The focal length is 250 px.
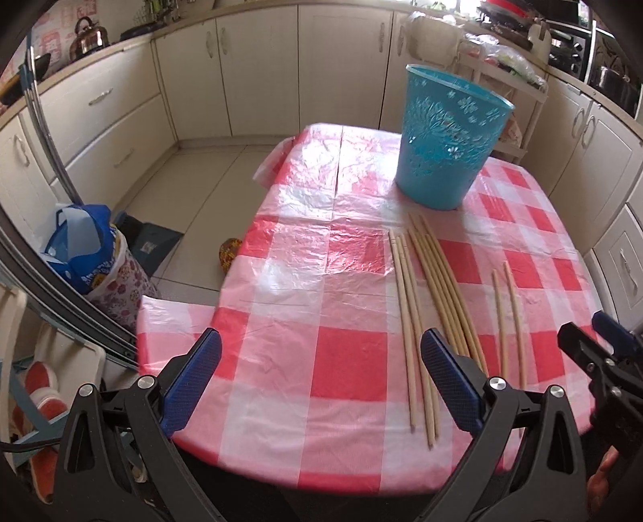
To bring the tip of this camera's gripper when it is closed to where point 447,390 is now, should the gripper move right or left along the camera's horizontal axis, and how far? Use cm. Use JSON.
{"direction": "right", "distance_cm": 5.1}

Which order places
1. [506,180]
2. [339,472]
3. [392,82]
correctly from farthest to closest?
[392,82] → [506,180] → [339,472]

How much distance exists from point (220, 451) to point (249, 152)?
1257mm

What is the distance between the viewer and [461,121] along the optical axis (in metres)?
0.179

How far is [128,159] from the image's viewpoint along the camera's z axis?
825 mm

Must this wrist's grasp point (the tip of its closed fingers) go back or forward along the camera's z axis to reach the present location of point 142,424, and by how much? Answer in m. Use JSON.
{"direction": "back", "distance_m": 0.087}

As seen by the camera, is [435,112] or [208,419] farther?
[435,112]

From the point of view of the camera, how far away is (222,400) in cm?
14.6

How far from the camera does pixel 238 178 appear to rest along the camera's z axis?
3.324 feet

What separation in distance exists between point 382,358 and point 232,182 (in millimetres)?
1011

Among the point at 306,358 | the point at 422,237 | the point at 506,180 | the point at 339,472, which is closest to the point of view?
the point at 339,472

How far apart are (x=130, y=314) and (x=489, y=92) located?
86.0 cm

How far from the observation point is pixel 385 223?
0.263 metres

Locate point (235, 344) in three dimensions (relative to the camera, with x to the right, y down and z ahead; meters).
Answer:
(-0.064, 0.063, 0.173)

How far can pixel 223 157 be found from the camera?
1123mm

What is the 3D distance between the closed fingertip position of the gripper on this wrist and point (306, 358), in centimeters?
5.7

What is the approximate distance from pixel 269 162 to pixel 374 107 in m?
0.734

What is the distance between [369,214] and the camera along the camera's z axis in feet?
0.888

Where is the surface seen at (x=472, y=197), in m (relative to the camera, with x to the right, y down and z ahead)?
(0.226, -0.094, 0.307)

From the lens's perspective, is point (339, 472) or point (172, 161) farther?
point (172, 161)

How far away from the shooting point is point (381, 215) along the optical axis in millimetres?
272

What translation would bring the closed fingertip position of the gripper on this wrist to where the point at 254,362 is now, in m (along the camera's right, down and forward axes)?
(-0.048, 0.040, 0.036)

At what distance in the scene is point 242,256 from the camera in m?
0.225

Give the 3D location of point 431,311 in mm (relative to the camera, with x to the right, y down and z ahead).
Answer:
(99, 45, 201)

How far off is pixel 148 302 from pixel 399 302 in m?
0.257

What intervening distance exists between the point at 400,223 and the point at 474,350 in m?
0.157

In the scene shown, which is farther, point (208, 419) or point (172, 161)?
point (172, 161)
